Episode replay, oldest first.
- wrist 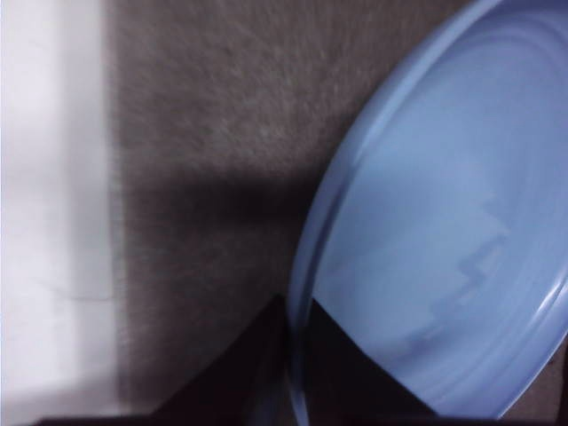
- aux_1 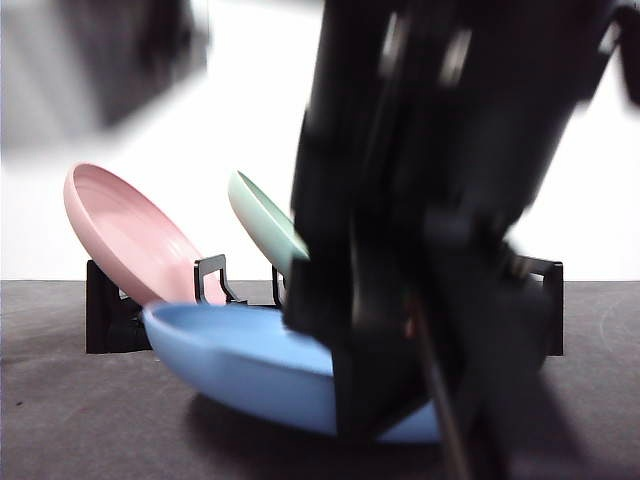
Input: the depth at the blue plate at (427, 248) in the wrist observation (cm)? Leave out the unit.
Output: 17.4
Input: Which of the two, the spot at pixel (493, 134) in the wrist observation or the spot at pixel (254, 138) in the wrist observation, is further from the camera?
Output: spot at pixel (493, 134) in the wrist observation
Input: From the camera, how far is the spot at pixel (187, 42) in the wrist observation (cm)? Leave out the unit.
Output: 13.0
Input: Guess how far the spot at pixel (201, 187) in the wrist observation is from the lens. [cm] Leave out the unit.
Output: 13.8
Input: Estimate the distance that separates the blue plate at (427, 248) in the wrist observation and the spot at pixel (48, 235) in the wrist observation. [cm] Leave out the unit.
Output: 14.2
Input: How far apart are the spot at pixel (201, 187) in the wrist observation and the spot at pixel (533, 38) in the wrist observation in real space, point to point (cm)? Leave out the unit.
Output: 14.2
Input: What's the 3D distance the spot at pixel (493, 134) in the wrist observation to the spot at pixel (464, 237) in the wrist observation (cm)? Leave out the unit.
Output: 4.6
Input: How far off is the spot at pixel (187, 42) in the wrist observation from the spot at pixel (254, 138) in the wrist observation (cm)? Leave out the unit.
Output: 3.8
